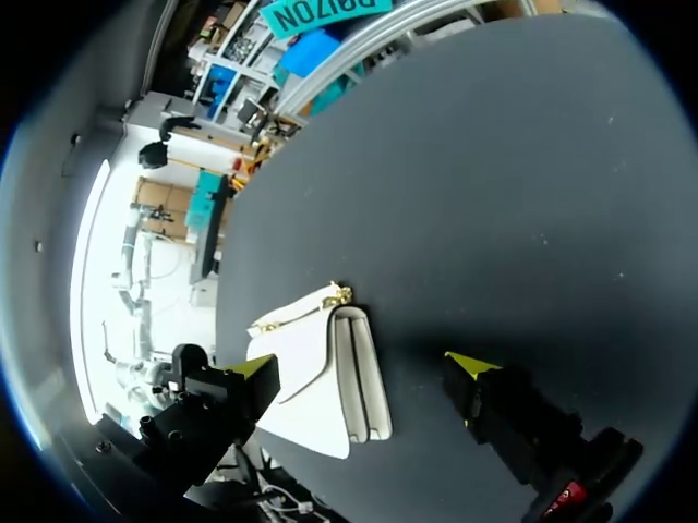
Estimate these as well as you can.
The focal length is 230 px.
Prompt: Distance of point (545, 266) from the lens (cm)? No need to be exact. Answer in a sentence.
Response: Seen from the camera, point (545, 266) lies at a depth of 12 cm.

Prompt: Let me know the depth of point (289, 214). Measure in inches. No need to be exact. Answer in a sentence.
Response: The camera is separated from point (289, 214) by 15 in.

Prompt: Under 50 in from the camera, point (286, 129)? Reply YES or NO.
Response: NO

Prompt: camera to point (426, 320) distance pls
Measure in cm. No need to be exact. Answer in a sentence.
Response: Point (426, 320) lies at roughly 18 cm from the camera.

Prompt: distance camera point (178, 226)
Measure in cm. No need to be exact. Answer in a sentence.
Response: From the viewpoint of this photo, point (178, 226) is 227 cm away.

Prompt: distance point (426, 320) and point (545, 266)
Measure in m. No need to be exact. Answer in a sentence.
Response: Going straight from point (426, 320) to point (545, 266) covers 0.10 m.

